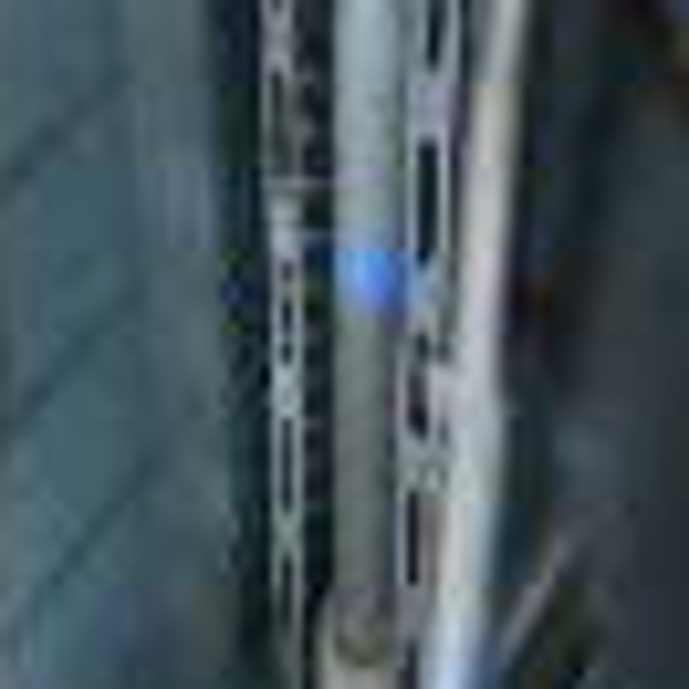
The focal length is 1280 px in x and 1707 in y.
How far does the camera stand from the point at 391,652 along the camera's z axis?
22.5cm

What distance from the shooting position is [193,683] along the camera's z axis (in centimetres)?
22.1

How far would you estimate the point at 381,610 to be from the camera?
0.725 feet

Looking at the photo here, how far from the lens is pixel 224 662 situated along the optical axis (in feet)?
0.753
